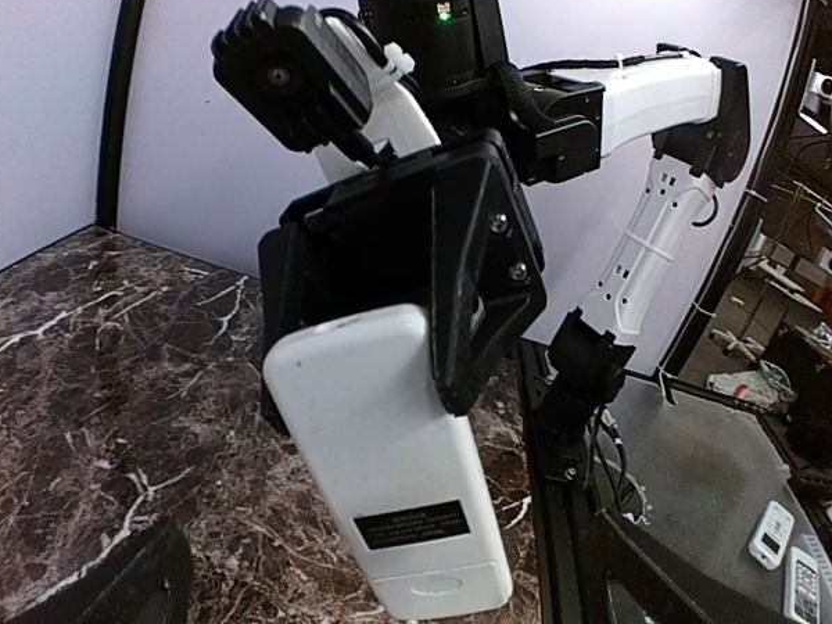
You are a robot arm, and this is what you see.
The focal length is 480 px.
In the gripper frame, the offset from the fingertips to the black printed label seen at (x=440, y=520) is 1.8 cm to the right, 4.2 cm down and 4.0 cm forward.
